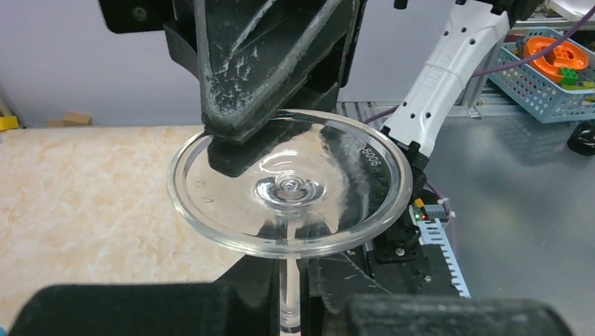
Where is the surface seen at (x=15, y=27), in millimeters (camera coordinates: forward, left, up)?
(664, 529, 263)

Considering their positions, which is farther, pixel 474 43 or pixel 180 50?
pixel 474 43

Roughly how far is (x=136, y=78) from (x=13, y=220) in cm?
35.2

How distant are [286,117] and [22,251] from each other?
58.5 centimetres

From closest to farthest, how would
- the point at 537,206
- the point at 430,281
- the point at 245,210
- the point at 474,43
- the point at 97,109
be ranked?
1. the point at 245,210
2. the point at 474,43
3. the point at 430,281
4. the point at 537,206
5. the point at 97,109

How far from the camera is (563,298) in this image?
1.576 feet

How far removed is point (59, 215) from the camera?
574 mm

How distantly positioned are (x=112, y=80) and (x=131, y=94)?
0.045 metres

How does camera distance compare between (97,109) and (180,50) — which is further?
(97,109)

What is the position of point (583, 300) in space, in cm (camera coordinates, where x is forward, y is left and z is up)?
(47.9, -39.5, -18.3)

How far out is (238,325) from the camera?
4.1 cm

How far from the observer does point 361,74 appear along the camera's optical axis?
77.0 cm

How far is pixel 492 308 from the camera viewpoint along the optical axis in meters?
0.033

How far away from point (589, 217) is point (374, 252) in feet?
1.251

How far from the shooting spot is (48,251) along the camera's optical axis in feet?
1.719

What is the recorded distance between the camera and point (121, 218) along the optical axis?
570mm

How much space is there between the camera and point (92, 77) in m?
0.744

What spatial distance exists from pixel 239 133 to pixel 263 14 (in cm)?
5.0

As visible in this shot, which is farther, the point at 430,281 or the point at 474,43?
the point at 430,281

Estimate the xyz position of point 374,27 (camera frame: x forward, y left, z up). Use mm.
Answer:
(698, -150, 274)

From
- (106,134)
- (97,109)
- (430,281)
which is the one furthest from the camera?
(97,109)

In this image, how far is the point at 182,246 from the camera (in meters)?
0.533

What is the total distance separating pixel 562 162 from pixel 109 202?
0.841 meters
